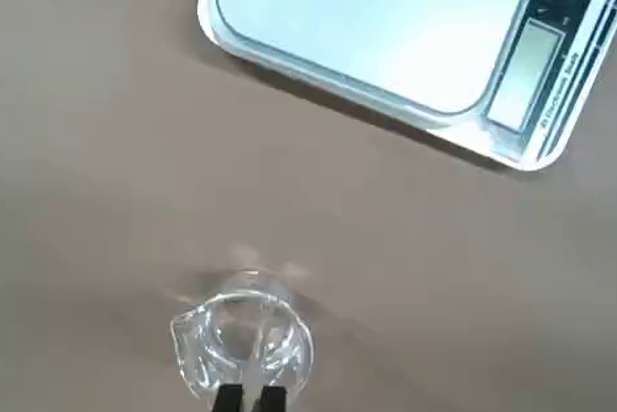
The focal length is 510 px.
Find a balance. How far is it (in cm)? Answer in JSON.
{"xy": [424, 17], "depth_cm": 24.5}
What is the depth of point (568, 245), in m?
0.294
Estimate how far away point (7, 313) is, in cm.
29.2
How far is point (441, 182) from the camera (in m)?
0.288
